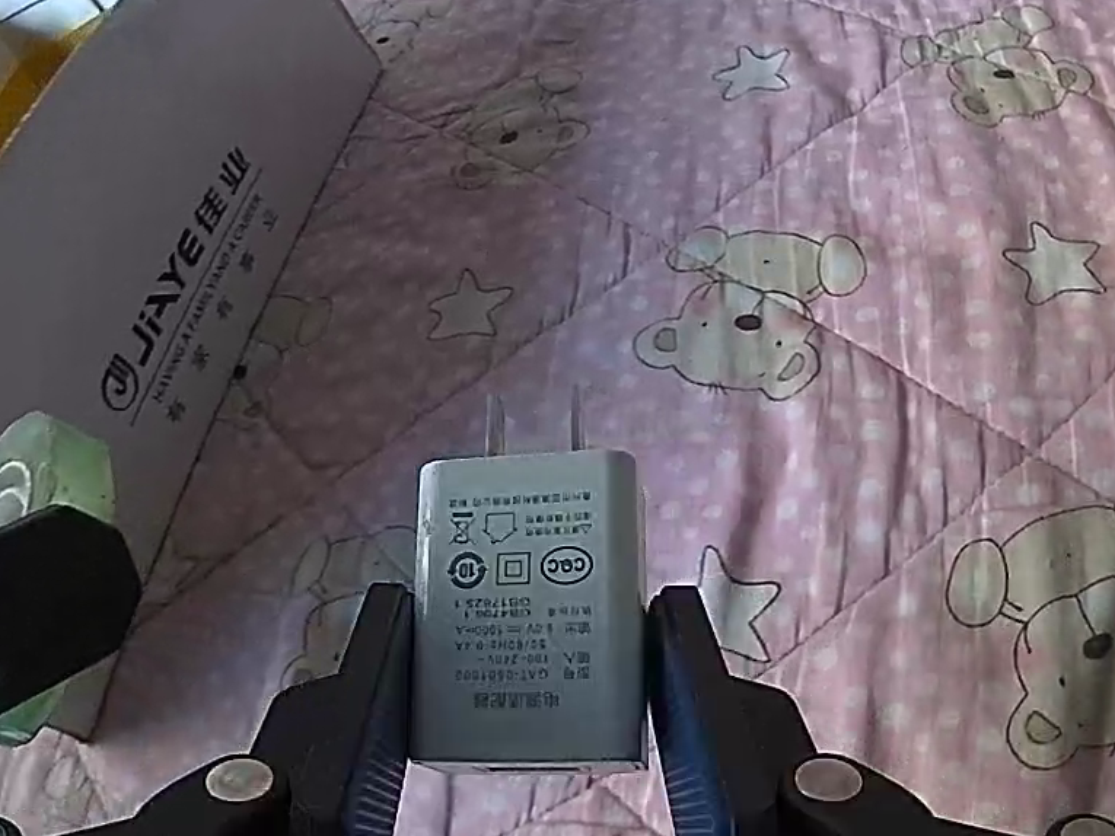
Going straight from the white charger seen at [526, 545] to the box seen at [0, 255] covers 18 centimetres.
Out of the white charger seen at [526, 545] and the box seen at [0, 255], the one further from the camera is the box.
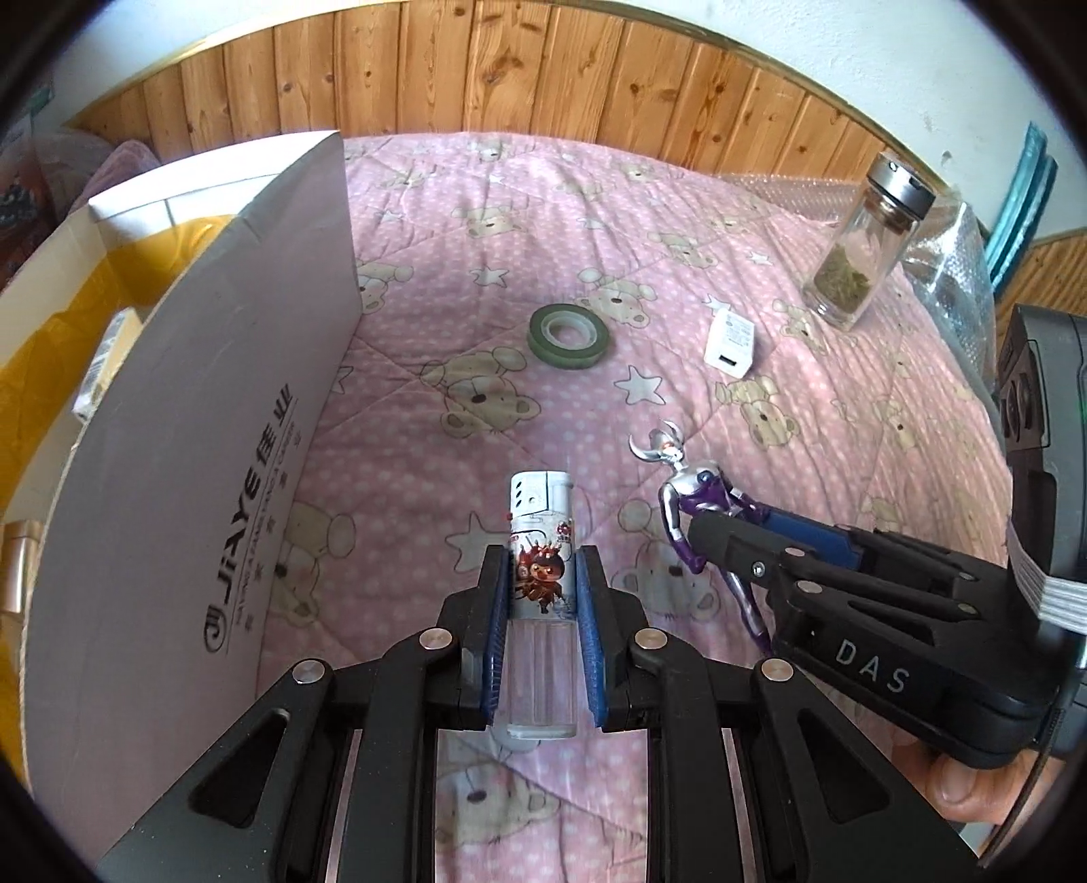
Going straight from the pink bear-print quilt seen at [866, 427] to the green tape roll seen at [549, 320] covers 26 centimetres.
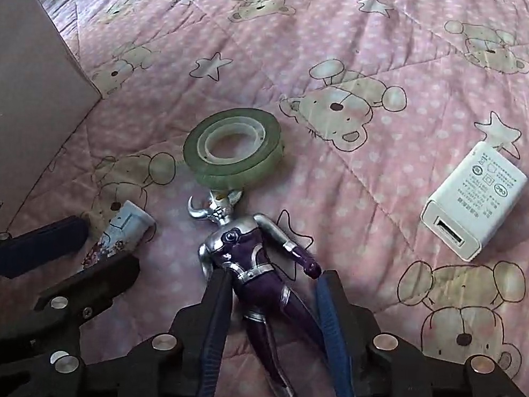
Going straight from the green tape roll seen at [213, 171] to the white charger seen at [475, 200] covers 11 centimetres.
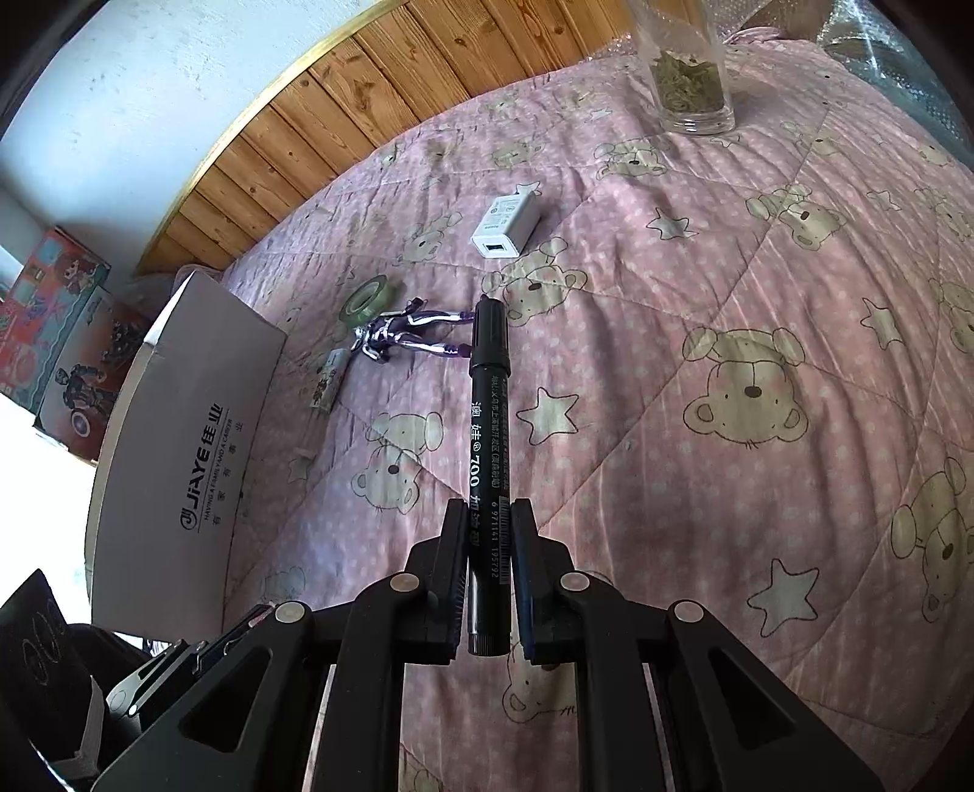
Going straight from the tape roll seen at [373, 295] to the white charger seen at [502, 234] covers 10 centimetres.
